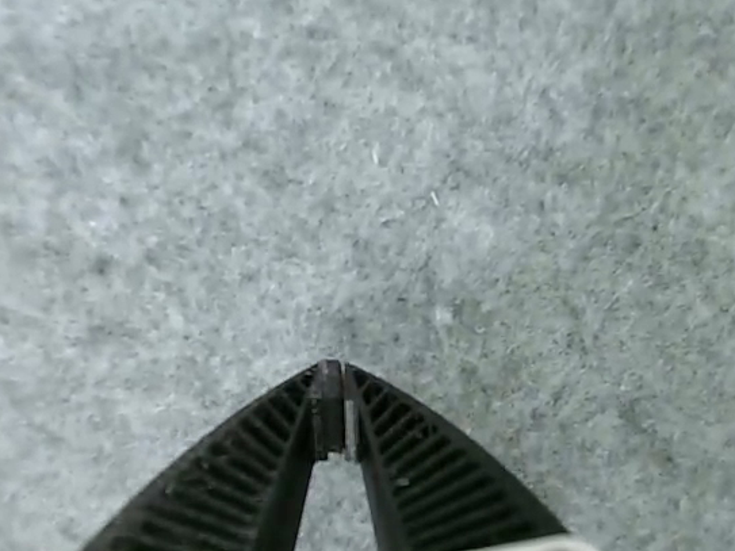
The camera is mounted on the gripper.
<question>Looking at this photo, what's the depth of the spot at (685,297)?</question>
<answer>5.1 inches</answer>
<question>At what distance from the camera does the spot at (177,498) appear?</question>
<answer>3.5 inches</answer>
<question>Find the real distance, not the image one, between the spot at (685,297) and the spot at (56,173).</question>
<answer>4.9 inches</answer>
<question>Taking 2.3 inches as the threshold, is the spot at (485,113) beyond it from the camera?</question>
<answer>yes</answer>
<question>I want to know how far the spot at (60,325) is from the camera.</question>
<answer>4.5 inches</answer>
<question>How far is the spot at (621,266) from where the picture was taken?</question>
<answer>4.9 inches</answer>
